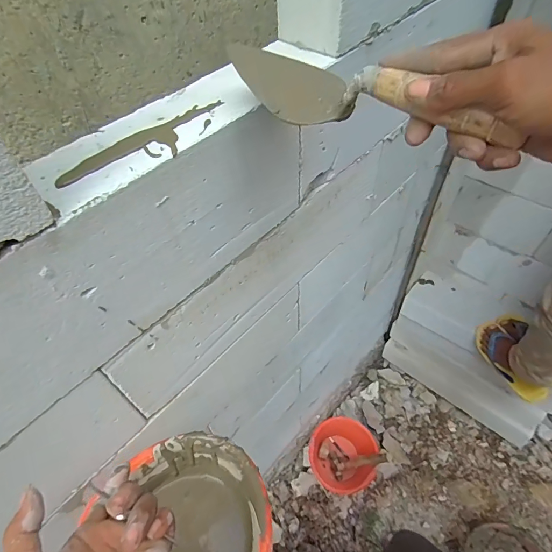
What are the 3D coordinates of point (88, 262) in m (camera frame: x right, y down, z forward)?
(-0.174, -0.013, 0.351)

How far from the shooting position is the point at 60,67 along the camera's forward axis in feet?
1.617

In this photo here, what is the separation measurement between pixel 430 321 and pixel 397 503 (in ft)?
2.261

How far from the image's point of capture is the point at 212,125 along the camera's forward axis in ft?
1.265

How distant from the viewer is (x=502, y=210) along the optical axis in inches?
48.81

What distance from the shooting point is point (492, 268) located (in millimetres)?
1394

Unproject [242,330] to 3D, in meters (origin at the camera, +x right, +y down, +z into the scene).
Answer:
(-0.059, 0.095, 0.675)

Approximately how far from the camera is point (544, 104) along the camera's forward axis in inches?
8.68

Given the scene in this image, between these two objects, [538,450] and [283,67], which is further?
[538,450]

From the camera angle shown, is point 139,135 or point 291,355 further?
point 291,355

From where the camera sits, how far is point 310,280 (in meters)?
0.794

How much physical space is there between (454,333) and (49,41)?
5.216ft

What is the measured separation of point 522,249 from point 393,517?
3.237ft

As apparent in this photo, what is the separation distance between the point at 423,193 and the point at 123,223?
3.135 ft

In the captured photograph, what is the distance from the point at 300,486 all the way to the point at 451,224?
1.139 meters

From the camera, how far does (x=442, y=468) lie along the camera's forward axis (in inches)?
58.64

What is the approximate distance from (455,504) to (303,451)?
565 millimetres

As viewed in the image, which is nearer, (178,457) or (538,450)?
(178,457)

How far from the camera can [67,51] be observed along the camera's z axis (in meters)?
0.488

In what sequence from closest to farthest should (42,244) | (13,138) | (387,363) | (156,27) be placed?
(42,244) → (13,138) → (156,27) → (387,363)

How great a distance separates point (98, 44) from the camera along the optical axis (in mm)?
510

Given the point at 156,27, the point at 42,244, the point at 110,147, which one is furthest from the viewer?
the point at 156,27

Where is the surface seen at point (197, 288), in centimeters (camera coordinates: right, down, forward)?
(-10.4, 1.6, 50.6)
